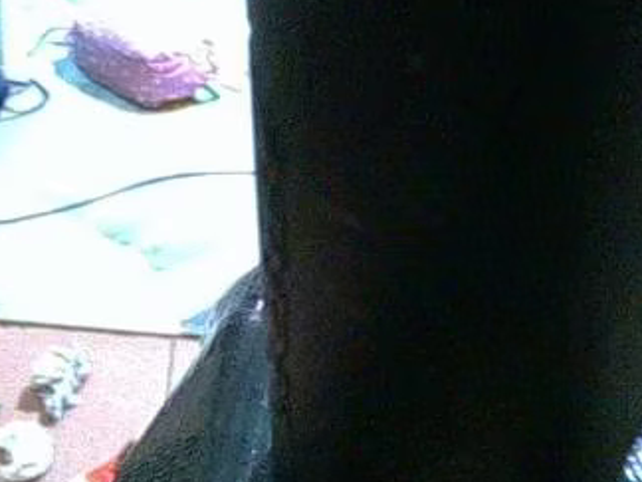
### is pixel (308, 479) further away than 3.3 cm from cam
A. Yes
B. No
A. Yes

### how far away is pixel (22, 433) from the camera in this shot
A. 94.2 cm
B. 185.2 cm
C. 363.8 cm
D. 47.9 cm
A. 94.2 cm

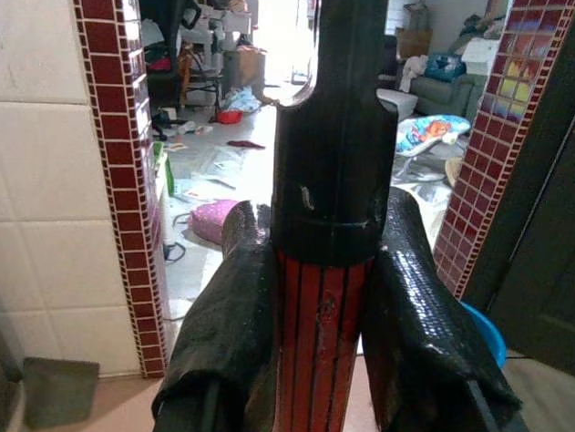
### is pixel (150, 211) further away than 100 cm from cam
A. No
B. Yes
A. No

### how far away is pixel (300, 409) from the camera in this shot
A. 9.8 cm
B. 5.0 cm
A. 9.8 cm

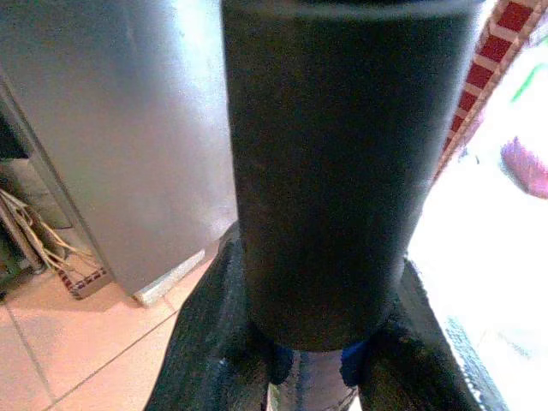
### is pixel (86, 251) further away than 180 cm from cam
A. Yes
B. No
B. No

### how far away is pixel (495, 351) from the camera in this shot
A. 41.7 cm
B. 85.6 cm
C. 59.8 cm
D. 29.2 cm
B. 85.6 cm

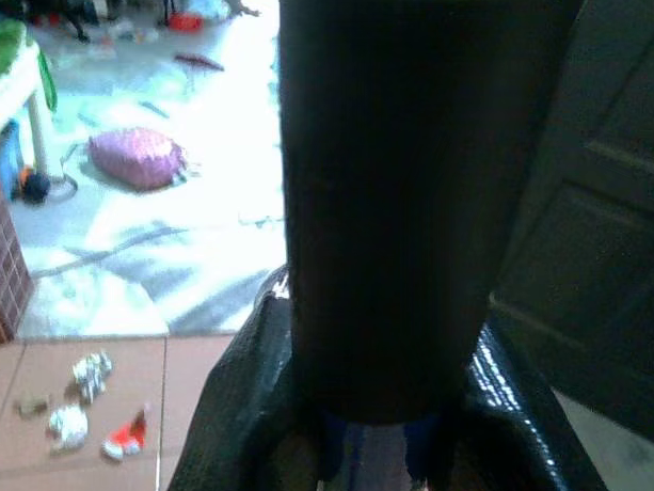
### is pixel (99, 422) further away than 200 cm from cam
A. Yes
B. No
B. No

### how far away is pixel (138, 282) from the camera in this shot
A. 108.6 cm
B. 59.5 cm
A. 108.6 cm

